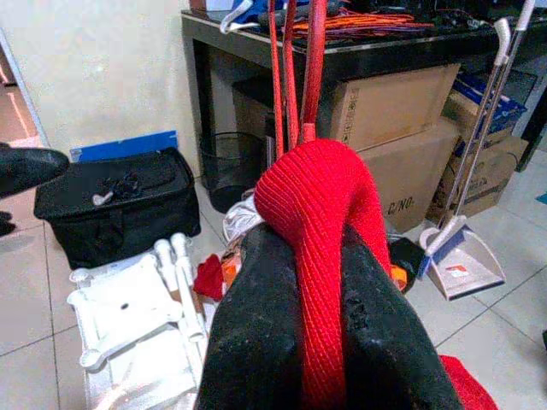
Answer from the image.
Input: distance from camera to point (389, 13)?
A. 93.8 centimeters B. 57.9 centimeters C. 151.9 centimeters D. 246.1 centimeters
Output: A
Input: Which would the camera see as farther away: point (29, 343) or point (332, 245)?
A. point (332, 245) B. point (29, 343)
Output: B
Input: I need the actual distance from point (50, 244) to point (183, 353), not the on-screen one.
A. 9.2 centimeters B. 69.4 centimeters C. 35.4 centimeters D. 18.1 centimeters
Output: B
Input: Is distance camera to point (183, 353) smaller than 140 centimeters?
A. No B. Yes
Output: B
